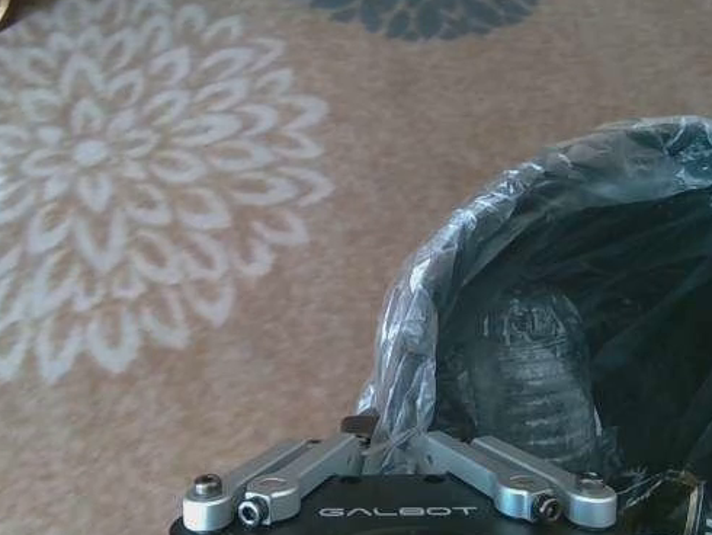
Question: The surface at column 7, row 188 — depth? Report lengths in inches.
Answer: 20 inches.

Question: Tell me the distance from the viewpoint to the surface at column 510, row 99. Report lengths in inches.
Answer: 24 inches.

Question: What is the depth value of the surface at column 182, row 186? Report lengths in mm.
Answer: 525 millimetres.

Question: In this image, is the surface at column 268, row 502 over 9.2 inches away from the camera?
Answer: No.

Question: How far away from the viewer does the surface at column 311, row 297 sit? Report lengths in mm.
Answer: 481 millimetres.

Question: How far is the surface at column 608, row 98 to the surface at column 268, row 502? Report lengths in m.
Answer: 0.61 metres.

